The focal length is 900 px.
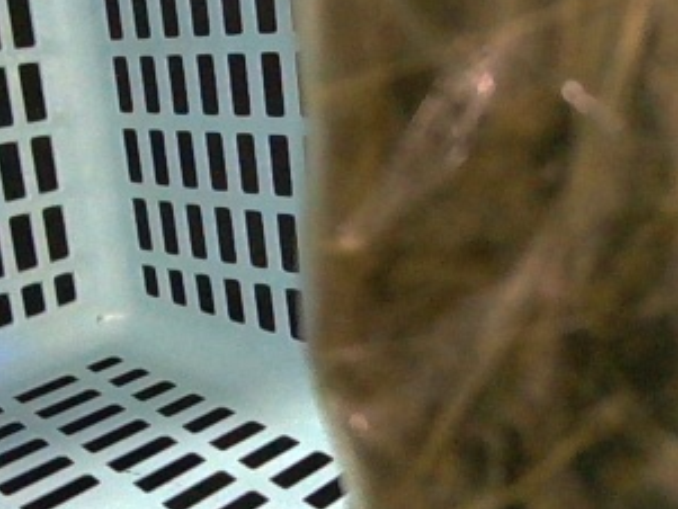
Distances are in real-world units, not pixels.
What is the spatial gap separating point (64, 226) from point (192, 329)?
7.0 centimetres

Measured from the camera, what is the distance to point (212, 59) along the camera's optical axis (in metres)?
0.326

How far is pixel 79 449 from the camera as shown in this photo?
0.318 meters

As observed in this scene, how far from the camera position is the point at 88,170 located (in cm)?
37.6

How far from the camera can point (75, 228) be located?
38.1 centimetres

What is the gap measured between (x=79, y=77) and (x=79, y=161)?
1.36 inches

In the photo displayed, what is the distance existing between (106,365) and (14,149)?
3.66 inches

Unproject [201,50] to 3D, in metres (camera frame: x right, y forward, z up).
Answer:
(-0.050, 0.328, 0.075)

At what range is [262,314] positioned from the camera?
1.154ft

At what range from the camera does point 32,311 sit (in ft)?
1.225

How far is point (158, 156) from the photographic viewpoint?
0.360m

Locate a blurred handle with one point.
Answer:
(552, 233)

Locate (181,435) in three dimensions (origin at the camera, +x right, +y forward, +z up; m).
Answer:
(-0.055, 0.321, -0.063)

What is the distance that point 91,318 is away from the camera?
0.391m
